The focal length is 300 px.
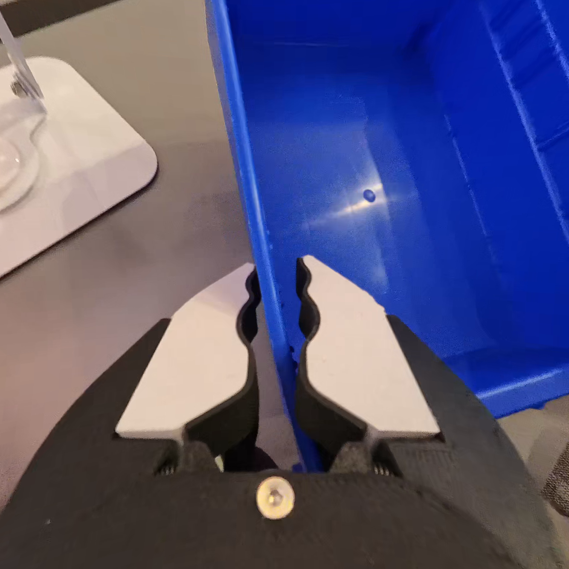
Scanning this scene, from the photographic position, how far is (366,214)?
0.212 metres

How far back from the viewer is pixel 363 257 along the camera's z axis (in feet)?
0.672

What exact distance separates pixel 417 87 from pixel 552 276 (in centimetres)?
17.3

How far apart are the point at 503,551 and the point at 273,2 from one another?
10.97 inches

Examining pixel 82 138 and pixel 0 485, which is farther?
pixel 82 138

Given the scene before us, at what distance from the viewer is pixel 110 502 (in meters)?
0.048

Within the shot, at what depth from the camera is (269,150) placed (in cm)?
20.7

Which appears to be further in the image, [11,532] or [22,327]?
[22,327]

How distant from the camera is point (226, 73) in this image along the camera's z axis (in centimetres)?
11.2

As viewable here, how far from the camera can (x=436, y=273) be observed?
0.215 metres

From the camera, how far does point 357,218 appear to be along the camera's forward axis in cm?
21.0

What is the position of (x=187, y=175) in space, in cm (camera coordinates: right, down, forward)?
(-8.3, -9.4, 25.8)

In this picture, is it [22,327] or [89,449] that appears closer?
[89,449]

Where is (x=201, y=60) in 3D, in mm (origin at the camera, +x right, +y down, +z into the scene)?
(-83, -225, 303)

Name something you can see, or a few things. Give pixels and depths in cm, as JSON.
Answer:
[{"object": "empty blue plastic bin", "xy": [405, 168], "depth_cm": 22.8}, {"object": "grey table", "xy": [53, 336], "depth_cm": 20.1}]

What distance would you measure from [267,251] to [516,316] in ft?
0.680

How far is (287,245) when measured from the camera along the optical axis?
195 millimetres

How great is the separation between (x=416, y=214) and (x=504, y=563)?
0.210m
